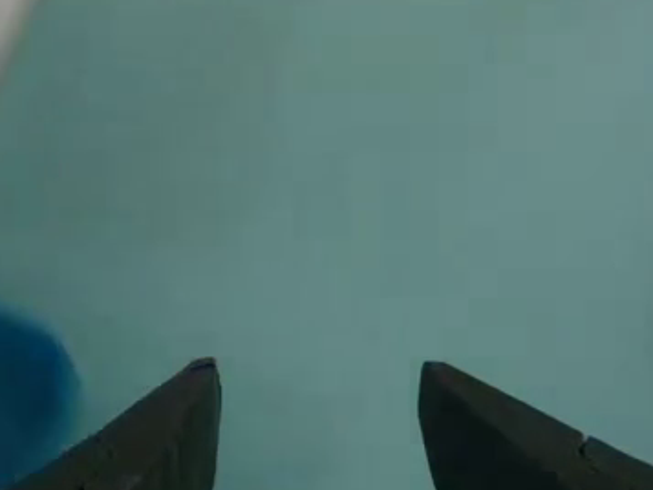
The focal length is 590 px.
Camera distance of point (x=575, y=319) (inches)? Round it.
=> 11in
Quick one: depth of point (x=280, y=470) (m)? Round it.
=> 0.23m
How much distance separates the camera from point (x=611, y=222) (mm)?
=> 310mm
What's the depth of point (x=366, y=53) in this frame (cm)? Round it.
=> 31cm
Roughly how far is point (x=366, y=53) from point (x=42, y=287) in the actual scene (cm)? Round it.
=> 19cm
